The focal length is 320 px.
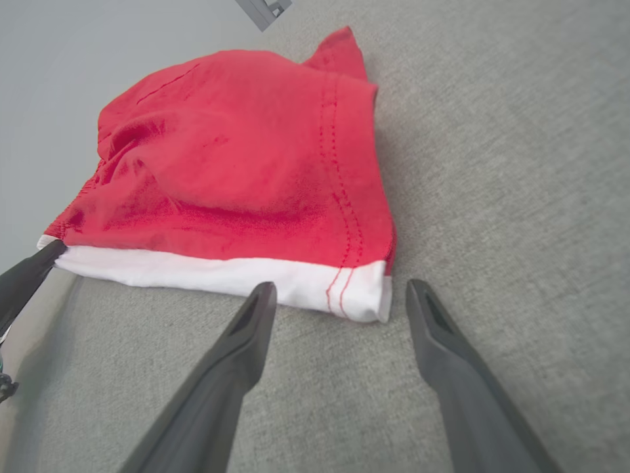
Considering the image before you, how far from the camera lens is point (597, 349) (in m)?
0.061

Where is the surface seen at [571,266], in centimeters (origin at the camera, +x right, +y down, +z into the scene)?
(5.9, 0.7, 7.0)

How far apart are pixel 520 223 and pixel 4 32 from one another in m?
0.786

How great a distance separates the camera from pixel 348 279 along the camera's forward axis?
0.104 m

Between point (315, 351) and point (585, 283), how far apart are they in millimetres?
74

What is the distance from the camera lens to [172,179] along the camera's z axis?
0.557 ft

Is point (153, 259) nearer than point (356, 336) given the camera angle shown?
No

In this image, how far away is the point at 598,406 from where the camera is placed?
0.057m

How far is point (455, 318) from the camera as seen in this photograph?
0.262 ft

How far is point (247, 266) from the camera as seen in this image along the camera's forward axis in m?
0.137

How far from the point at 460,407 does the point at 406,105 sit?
0.104 m

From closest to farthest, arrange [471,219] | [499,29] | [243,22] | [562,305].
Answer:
[562,305] < [471,219] < [499,29] < [243,22]

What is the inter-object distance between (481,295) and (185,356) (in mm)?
120

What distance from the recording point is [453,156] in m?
0.101

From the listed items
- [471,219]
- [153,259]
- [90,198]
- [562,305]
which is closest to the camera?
[562,305]

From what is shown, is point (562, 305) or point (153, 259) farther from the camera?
point (153, 259)

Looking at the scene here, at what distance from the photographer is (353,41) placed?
0.146 meters

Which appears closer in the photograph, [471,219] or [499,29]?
[471,219]

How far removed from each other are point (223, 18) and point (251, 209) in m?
0.584

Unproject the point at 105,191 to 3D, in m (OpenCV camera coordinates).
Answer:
(-0.144, -0.031, 0.235)

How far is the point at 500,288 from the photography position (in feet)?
0.253

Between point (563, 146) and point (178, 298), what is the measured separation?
0.538 feet

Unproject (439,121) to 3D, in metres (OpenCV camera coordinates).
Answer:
(0.042, -0.039, 0.110)
